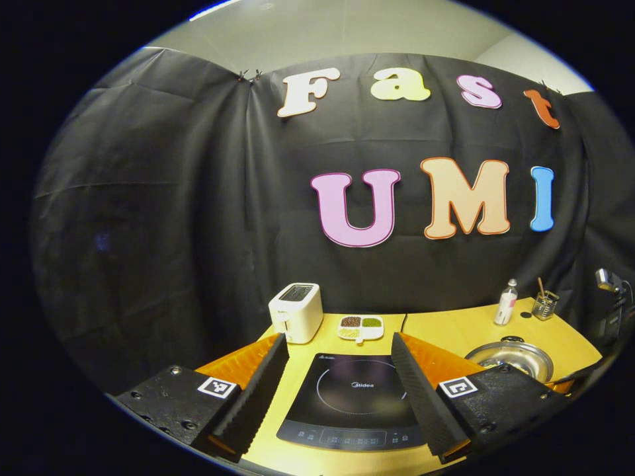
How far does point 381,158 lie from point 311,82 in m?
0.55

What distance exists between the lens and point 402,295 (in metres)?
0.70

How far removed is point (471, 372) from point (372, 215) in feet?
2.16

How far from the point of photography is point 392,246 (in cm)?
68.9

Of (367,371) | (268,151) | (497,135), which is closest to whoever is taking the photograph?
(367,371)

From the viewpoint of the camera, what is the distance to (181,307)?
0.54 m

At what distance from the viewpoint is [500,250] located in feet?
1.82

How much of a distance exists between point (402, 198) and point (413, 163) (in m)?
0.14

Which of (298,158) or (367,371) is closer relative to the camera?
(367,371)

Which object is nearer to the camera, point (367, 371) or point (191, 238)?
point (367, 371)

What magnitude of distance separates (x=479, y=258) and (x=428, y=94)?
743 millimetres

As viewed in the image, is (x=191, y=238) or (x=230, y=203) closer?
(x=191, y=238)

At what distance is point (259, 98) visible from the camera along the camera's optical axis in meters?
0.80

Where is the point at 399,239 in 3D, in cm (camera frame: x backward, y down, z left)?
(-67.7, 0.6, -27.8)

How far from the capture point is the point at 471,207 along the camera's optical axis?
55.8cm

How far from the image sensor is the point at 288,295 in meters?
0.67

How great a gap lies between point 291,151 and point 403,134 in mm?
429

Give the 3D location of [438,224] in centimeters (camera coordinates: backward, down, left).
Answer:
(-61.0, -5.3, -39.3)

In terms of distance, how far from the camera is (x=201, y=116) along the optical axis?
56.1 centimetres

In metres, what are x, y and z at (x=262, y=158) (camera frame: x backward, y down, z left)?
(-0.811, -0.377, 0.236)

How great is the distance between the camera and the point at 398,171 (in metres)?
0.63

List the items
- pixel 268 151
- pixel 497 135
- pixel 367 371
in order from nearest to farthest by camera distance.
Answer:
pixel 367 371
pixel 497 135
pixel 268 151

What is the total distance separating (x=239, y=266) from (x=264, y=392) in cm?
81.4
